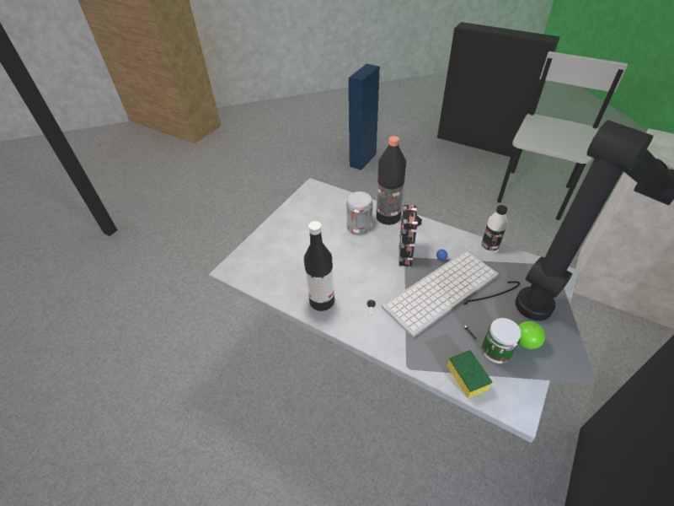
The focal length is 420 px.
the jar at pixel (359, 212) distance to camera: 4.4 ft
less depth (the surface at (466, 383) vs the surface at (361, 242)): The surface at (466, 383)
the bottle at pixel (390, 183) distance to camera: 4.3 ft
larger camera distance the surface at (377, 433) or the surface at (291, 330): The surface at (291, 330)
the surface at (489, 384) compared to the surface at (462, 261), nearer: The surface at (489, 384)
the surface at (458, 285) depth estimate: 4.1 ft
line length the jar at pixel (359, 212) to the surface at (462, 261): 1.2 ft
